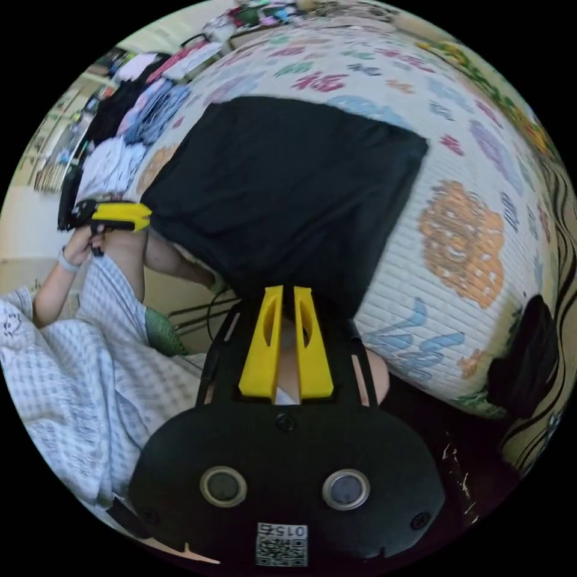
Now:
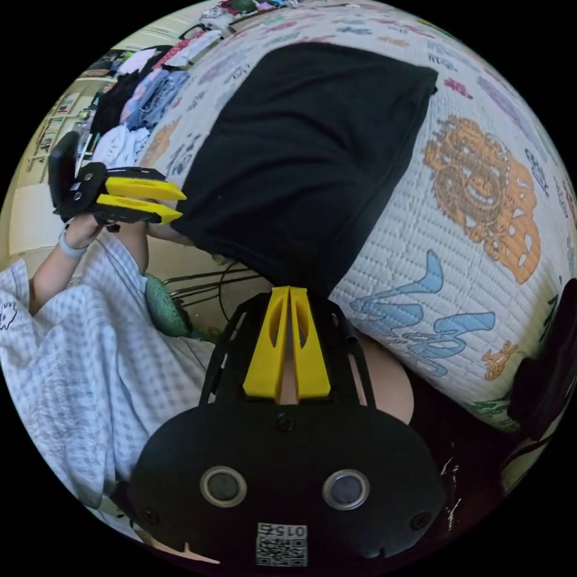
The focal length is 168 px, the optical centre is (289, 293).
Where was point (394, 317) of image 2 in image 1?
[392, 344]
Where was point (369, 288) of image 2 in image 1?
[375, 326]
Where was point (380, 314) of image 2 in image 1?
[382, 343]
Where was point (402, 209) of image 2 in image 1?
[398, 268]
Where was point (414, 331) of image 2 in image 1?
[406, 352]
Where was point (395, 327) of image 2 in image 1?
[393, 350]
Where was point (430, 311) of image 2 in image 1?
[417, 337]
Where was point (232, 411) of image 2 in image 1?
on the gripper
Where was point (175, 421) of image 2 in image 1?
on the gripper
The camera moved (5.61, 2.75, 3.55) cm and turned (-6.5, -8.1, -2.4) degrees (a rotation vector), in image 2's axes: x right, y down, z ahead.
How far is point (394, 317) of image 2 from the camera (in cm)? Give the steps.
Same point in image 1: (392, 344)
Lens distortion: too large to triangulate
Depth ≈ 12.8 cm
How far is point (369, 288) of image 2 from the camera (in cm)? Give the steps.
Same point in image 1: (375, 326)
Lens distortion: too large to triangulate
Depth ≈ 13.2 cm
